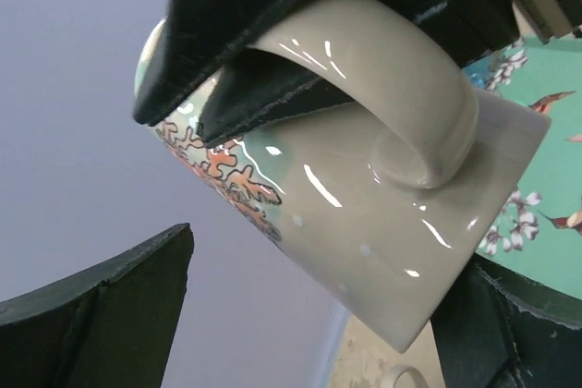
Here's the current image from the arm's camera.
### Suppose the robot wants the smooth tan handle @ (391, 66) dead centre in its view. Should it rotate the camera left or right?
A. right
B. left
A

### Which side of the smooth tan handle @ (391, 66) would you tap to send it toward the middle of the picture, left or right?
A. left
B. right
B

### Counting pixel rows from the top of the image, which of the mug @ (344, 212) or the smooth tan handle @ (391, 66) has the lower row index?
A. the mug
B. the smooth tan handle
B

